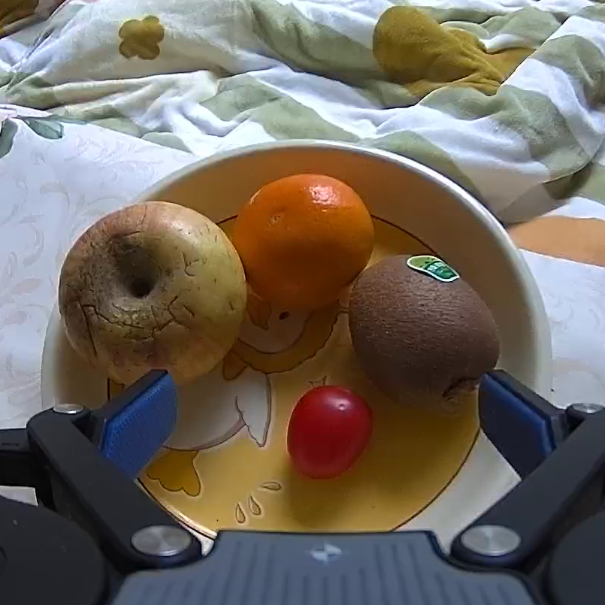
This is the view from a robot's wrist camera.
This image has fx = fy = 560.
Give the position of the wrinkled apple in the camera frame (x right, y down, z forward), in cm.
[-5.7, 1.8, 18.2]

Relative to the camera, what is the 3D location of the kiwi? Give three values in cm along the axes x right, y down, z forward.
[3.4, 3.0, 18.8]

